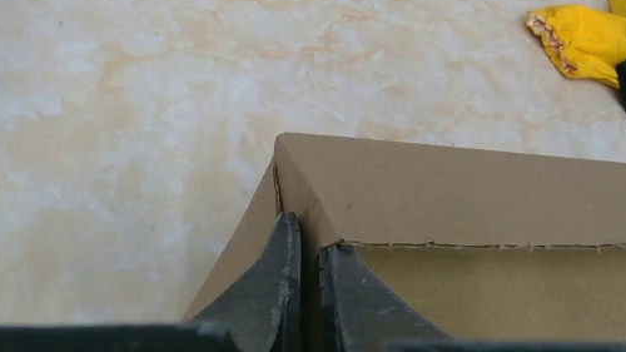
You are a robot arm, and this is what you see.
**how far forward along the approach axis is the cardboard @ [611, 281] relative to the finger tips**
1 centimetre.

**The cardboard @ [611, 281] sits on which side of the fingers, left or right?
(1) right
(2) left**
1

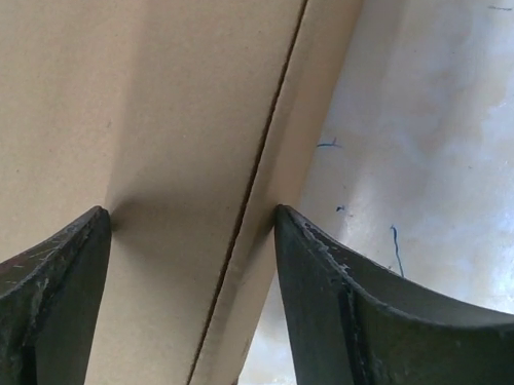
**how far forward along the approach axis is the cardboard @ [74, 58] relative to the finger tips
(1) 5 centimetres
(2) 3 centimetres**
1

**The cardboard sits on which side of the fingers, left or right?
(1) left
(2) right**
1

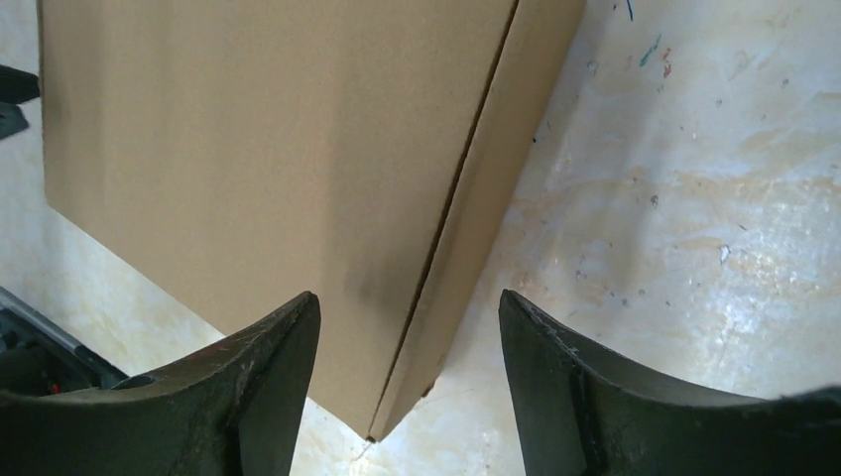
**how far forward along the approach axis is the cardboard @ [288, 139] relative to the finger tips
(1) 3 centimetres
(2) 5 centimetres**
2

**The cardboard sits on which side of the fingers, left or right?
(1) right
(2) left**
2

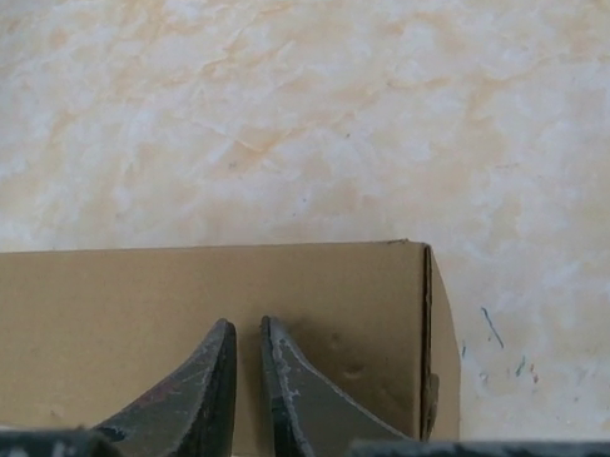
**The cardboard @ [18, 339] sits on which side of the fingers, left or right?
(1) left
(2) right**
1

